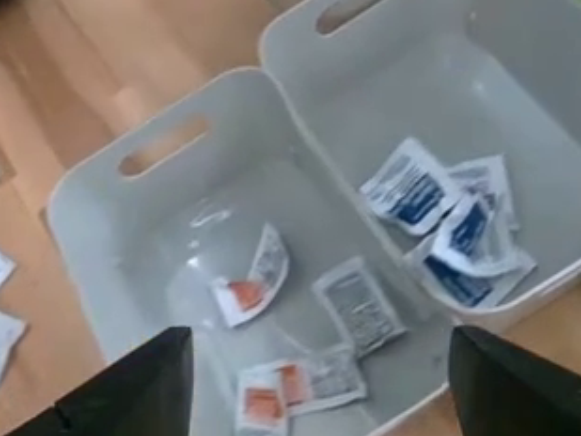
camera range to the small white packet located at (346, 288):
33.5cm
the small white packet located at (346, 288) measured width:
3.1cm
